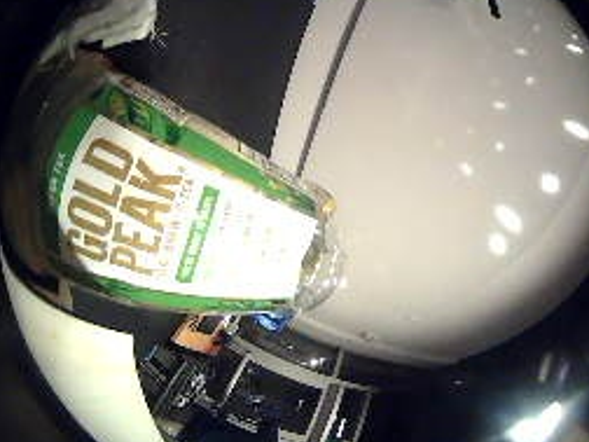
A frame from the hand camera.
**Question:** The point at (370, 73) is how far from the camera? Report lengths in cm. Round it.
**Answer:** 44

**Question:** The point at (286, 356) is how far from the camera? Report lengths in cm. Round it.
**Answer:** 303

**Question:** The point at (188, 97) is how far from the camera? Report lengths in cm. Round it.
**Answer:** 27

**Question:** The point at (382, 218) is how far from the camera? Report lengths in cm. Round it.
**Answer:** 79

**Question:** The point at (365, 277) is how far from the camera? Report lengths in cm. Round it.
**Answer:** 110

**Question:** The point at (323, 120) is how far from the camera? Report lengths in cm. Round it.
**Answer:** 61

